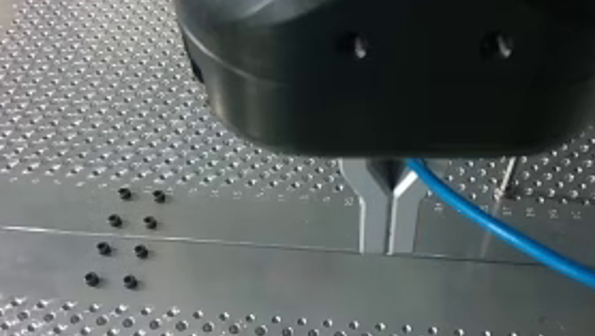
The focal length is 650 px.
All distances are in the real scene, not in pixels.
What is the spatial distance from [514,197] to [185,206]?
0.959 ft

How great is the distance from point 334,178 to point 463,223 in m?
0.122

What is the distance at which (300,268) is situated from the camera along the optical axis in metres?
0.525

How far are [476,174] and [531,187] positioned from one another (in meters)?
0.051

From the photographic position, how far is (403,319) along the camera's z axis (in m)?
0.489

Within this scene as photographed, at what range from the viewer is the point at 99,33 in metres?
0.754

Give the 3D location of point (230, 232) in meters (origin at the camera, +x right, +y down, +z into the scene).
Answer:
(-0.057, 0.054, 0.553)

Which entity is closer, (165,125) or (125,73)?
(165,125)

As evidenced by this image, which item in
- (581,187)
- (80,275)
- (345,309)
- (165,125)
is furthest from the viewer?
(165,125)

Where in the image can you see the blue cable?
(542, 257)

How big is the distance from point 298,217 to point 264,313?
3.91 inches

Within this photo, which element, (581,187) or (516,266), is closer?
(516,266)

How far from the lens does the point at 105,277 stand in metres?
0.526

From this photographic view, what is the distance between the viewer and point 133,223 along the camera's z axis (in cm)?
56.3

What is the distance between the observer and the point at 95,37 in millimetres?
749

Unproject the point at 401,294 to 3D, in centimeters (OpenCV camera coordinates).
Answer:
(8.2, 10.0, 50.5)

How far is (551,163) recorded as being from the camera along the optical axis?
59.8 centimetres

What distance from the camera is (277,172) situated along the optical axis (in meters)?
0.601
